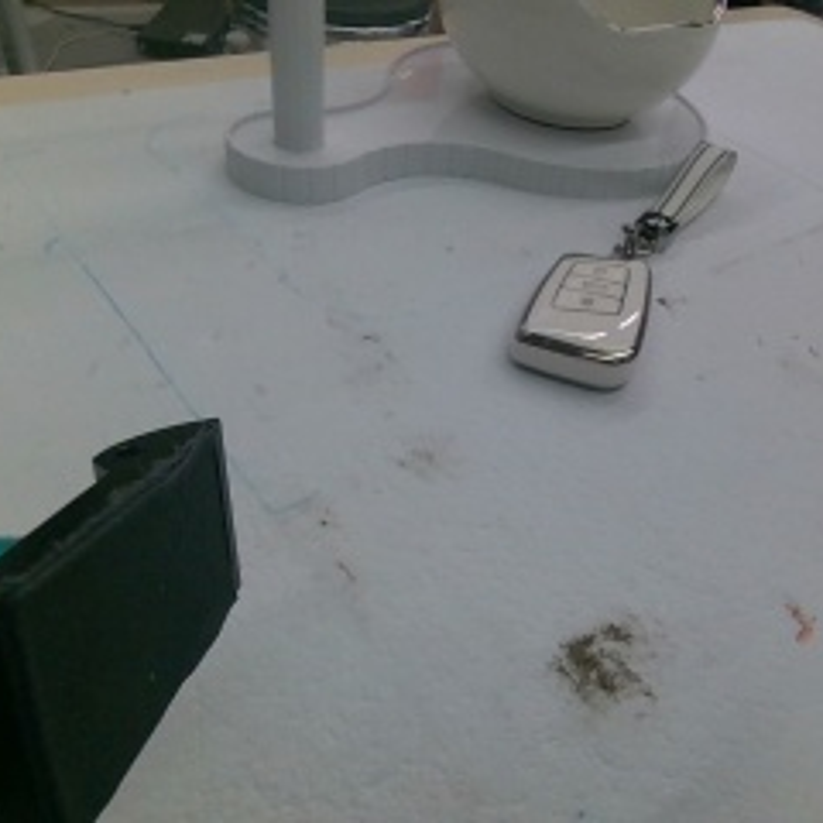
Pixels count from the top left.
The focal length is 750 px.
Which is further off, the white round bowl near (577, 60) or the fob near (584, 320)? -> the white round bowl
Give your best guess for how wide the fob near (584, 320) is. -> 37 mm
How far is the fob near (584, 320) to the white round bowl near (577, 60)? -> 141 mm
